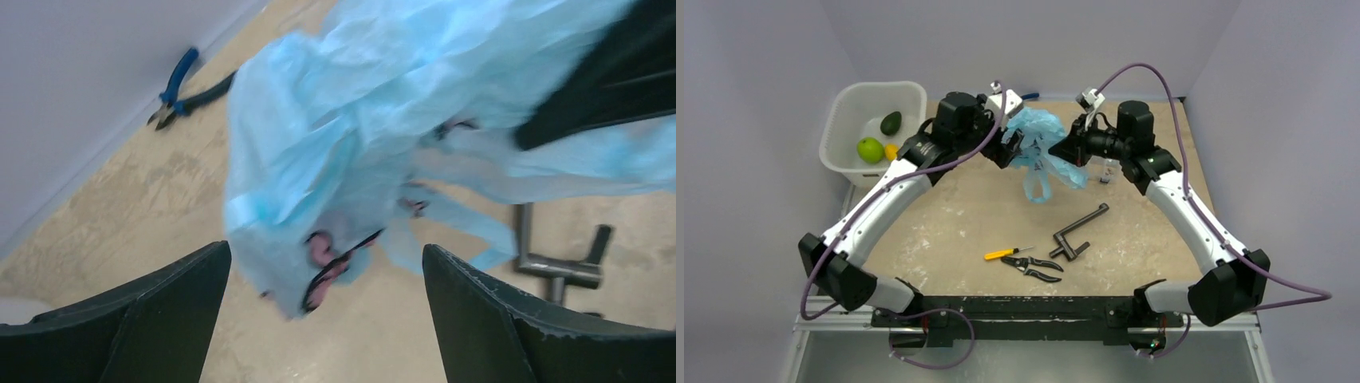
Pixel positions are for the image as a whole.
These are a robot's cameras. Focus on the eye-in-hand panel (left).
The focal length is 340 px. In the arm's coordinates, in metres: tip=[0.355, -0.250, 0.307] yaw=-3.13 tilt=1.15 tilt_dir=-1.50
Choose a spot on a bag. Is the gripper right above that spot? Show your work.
Bag: pixel (335, 150)
Where the gripper would land: (367, 284)
Gap right in the image ≈ 0.008 m (measured in the arm's xy plane; from this camera angle, the point appears left of the landing spot)
Gap up in the image ≈ 0.033 m
Image right, in the arm's axes = (cos(yaw), sin(yaw)) = (cos(-3.13), sin(-3.13)) = (-1.000, -0.012)
Image up, in the arm's axes = (-sin(yaw), cos(yaw)) = (0.012, -1.000)
Move = gap right · image right + gap up · image up = 0.008 · (-1.000, -0.012) + 0.033 · (0.012, -1.000) = (-0.008, -0.033) m
New position = tip + move = (0.355, -0.250) + (-0.008, -0.033) = (0.347, -0.283) m
Length of the move = √((-0.008)² + (-0.033)²) = 0.034 m
Lined up (within 0.02 m)? 0.034 ≥ 0.02, so no
